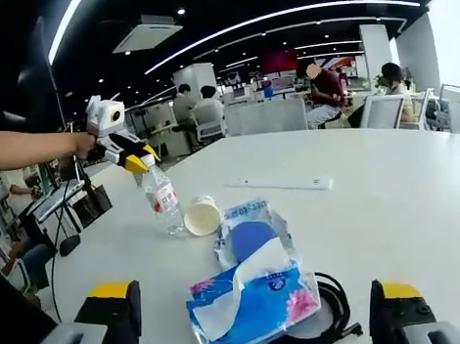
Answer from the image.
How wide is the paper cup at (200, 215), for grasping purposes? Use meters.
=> About 0.077 m.
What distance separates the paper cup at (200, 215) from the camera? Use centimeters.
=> About 40.3 cm.
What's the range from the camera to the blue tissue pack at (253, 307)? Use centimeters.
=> About 20.0 cm.
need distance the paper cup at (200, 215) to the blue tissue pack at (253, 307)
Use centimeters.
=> About 24.1 cm.
